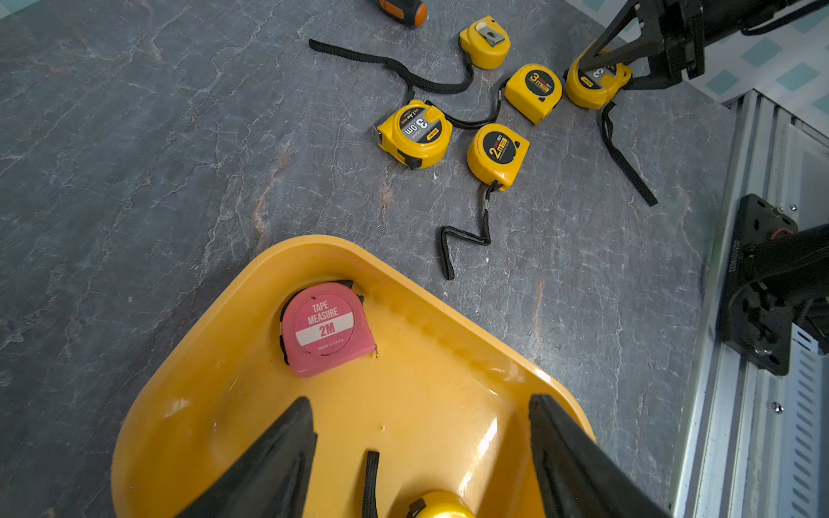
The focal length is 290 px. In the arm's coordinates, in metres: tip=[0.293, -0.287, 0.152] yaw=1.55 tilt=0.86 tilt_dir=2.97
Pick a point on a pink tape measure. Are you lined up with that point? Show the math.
Pink tape measure: at (326, 337)
Going straight down, the gripper lands at: (388, 392)
Error right in the image ≈ -0.047 m
Error up in the image ≈ 0.035 m
Image right, in the arm's axes = (cos(yaw), sin(yaw)) = (cos(1.55), sin(1.55)) = (0.021, 1.000)
Image up, in the arm's axes = (-sin(yaw), cos(yaw)) = (-1.000, 0.021)
Move = error right × image right + error up × image up = -0.047 × (0.021, 1.000) + 0.035 × (-1.000, 0.021) = (-0.036, -0.046) m
Goal = tip + move = (0.293, -0.287) + (-0.036, -0.046) = (0.257, -0.333) m
Distance to move = √((-0.036)² + (-0.046)²) = 0.058 m
Lined up (within 0.02 m)? 0.058 ≥ 0.02, so no
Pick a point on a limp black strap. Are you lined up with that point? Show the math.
Limp black strap: at (427, 85)
Going straight down, the gripper lands at: (388, 392)
Error right in the image ≈ 0.030 m
Error up in the image ≈ 0.285 m
Image right, in the arm's axes = (cos(yaw), sin(yaw)) = (cos(1.55), sin(1.55)) = (0.021, 1.000)
Image up, in the arm's axes = (-sin(yaw), cos(yaw)) = (-1.000, 0.021)
Move = error right × image right + error up × image up = 0.030 × (0.021, 1.000) + 0.285 × (-1.000, 0.021) = (-0.284, 0.036) m
Goal = tip + move = (0.293, -0.287) + (-0.284, 0.036) = (0.009, -0.251) m
Distance to move = √((-0.284)² + 0.036²) = 0.286 m
Lined up (within 0.02 m)? 0.286 ≥ 0.02, so no
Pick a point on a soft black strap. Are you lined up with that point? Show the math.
Soft black strap: at (605, 124)
Going straight down, the gripper lands at: (388, 392)
Error right in the image ≈ 0.259 m
Error up in the image ≈ 0.281 m
Image right, in the arm's axes = (cos(yaw), sin(yaw)) = (cos(1.55), sin(1.55)) = (0.021, 1.000)
Image up, in the arm's axes = (-sin(yaw), cos(yaw)) = (-1.000, 0.021)
Move = error right × image right + error up × image up = 0.259 × (0.021, 1.000) + 0.281 × (-1.000, 0.021) = (-0.276, 0.265) m
Goal = tip + move = (0.293, -0.287) + (-0.276, 0.265) = (0.017, -0.022) m
Distance to move = √((-0.276)² + 0.265²) = 0.383 m
Lined up (within 0.02 m)? 0.383 ≥ 0.02, so no
